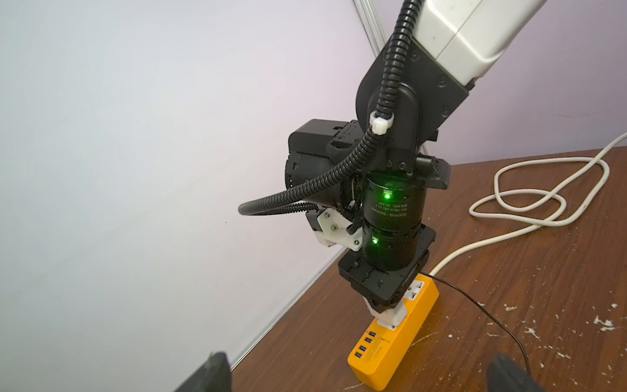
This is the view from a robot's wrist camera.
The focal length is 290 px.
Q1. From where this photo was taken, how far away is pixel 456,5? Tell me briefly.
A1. Pixel 456,5 sits about 152 millimetres away.

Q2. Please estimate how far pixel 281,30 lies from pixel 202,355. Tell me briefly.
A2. Looks like 592 millimetres.

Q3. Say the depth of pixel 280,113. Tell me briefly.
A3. 613 millimetres, roughly.

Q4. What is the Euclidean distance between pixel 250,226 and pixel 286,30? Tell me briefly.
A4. Straight line: 381 millimetres.

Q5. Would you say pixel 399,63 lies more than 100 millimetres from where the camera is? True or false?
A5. true

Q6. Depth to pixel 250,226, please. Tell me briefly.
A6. Approximately 587 millimetres.

